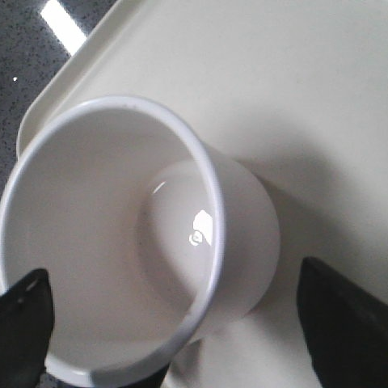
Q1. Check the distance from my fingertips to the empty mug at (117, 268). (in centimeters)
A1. The gap is 9.1 centimeters.

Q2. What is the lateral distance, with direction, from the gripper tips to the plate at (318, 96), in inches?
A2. Roughly 2.6 inches to the right.

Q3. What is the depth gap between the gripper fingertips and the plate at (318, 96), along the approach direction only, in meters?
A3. The plate at (318, 96) is 0.097 meters ahead.

